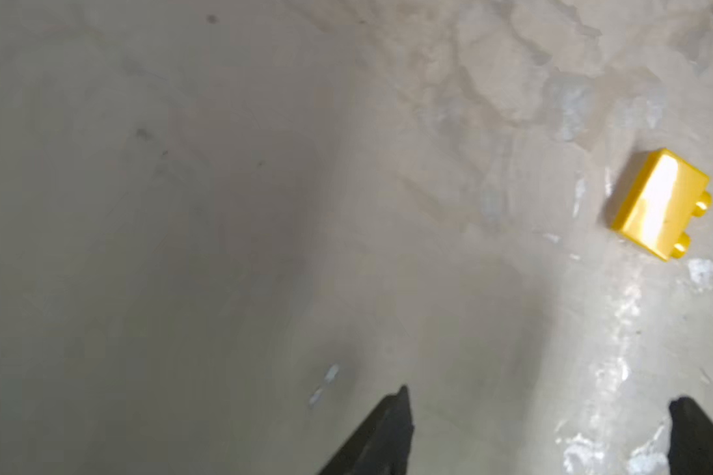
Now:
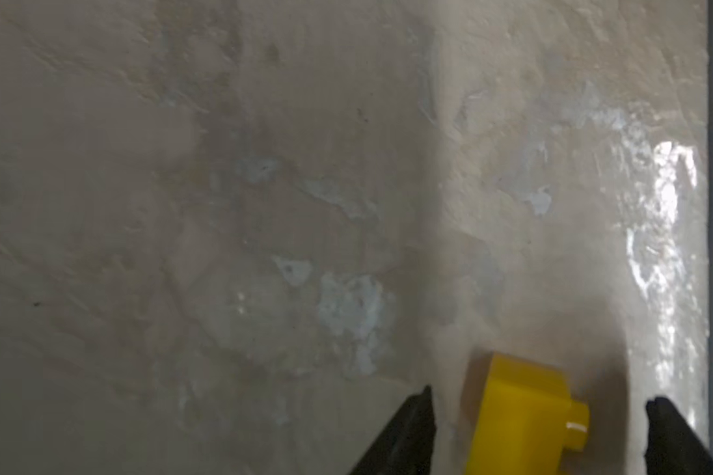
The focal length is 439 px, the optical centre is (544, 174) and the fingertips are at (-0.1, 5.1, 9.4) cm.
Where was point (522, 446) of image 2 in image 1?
[670, 198]
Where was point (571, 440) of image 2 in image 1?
[696, 212]
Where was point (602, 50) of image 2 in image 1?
out of view
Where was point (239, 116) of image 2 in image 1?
out of view
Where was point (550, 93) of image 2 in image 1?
out of view
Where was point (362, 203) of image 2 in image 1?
[591, 30]
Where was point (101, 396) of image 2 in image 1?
[387, 97]
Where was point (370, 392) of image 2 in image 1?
[565, 151]
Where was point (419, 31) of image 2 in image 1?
out of view
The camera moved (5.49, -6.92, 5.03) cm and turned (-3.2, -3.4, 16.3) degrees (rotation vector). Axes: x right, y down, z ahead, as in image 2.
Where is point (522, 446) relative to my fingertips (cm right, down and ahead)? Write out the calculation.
In image 1: (670, 198)
Lens distortion: small
With the camera's turn undone = (670, 198) rotated by (3.2, 3.4, -16.3) degrees = (697, 133)
Shift in y = 133 − 446 = -313 px
Pixels from centre = 133 − 174 = -41 px
Depth = (focal length × move down − pixels from centre × move ahead) / shift = (439 × (-6.92) − (-41) × 5.03) / (-313) = (-3037.88 − (-206.23)) / (-313) = -2831.65 / (-313) = 9.0 cm
Right of the camera ≈ -0.5 cm
Down from the camera ≈ 5.2 cm
From the fingertips = (right, down, depth) − fingertips = (-0.5, 5.2, 9.0) − (-0.1, 5.1, 9.4) = (-0.4, 0.1, -0.4) cm
Between the fingers? yes
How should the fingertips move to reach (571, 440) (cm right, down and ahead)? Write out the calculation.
In image 1: (696, 212)
Lens distortion: small
With the camera's turn undone = (696, 212) rotated by (3.2, 3.4, -16.3) degrees = (727, 139)
Shift in y = 139 − 440 = -301 px
Pixels from centre = 139 − 174 = -35 px
Depth = (focal length × move down − pixels from centre × move ahead) / shift = (439 × (-6.92) − (-35) × 5.03) / (-301) = (-3037.88 − (-176.05)) / (-301) = -2861.83 / (-301) = 9.5 cm
Right of the camera ≈ 0.6 cm
Down from the camera ≈ 5.4 cm
From the fingertips = (right, down, depth) − fingertips = (0.6, 5.4, 9.5) − (-0.1, 5.1, 9.4) = (0.7, 0.3, 0.1) cm
Between the fingers? yes
